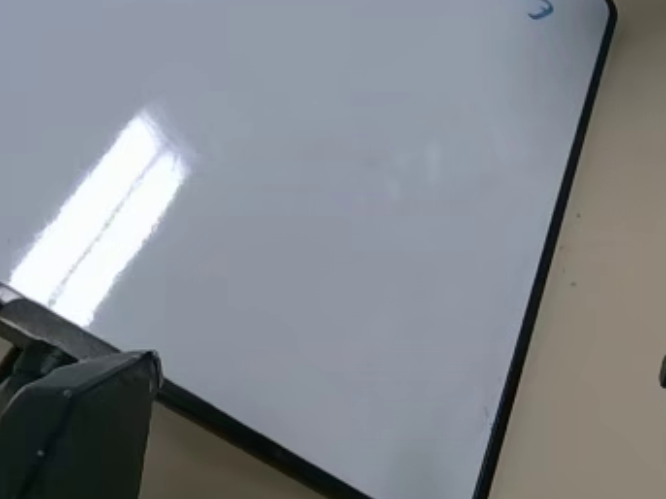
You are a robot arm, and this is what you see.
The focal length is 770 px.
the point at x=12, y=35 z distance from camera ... 20 cm
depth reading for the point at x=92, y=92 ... 21 cm
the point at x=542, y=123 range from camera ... 30 cm
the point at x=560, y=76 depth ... 32 cm
